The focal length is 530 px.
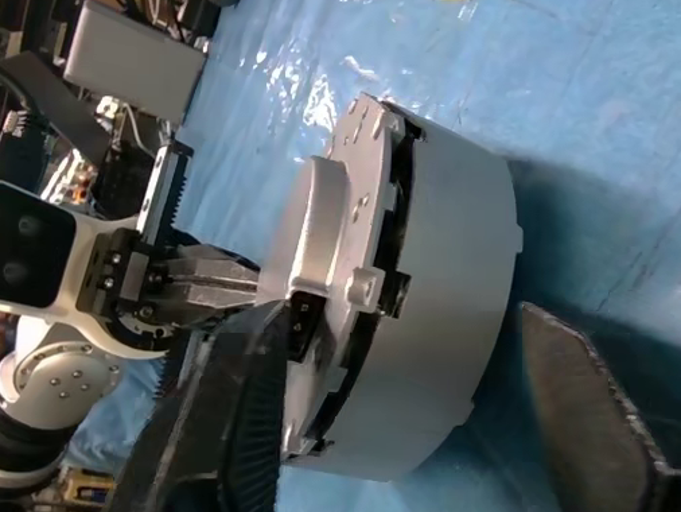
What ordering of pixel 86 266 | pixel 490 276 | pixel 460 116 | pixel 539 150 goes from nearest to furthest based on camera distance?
1. pixel 490 276
2. pixel 539 150
3. pixel 460 116
4. pixel 86 266

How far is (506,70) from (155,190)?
0.140m

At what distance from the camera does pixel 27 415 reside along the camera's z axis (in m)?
0.289

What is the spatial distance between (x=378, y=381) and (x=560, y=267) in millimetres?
48

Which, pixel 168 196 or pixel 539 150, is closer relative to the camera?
pixel 539 150

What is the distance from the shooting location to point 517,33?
0.153 metres

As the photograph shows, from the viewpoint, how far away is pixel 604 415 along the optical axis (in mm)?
69

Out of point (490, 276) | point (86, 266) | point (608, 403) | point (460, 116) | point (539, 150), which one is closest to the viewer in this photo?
point (608, 403)

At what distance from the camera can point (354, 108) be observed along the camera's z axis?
0.135 metres

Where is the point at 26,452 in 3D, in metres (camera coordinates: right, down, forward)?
(-0.183, 0.114, 0.303)

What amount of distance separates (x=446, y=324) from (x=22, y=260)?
168mm

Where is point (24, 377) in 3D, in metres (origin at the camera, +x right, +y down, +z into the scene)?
(-0.168, 0.065, 0.278)

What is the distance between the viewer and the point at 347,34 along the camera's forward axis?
0.283m

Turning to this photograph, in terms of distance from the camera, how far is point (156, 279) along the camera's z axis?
0.666 ft

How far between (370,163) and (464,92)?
7.9cm

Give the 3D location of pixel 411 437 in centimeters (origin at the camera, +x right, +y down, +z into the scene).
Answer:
(1.5, 3.7, 10.8)

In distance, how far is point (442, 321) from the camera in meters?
0.098

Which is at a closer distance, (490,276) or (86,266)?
(490,276)

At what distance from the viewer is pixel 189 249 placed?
7.61 inches

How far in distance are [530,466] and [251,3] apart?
591 millimetres

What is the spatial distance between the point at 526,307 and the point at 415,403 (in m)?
0.028

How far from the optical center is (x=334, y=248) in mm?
109

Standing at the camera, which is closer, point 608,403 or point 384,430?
point 608,403
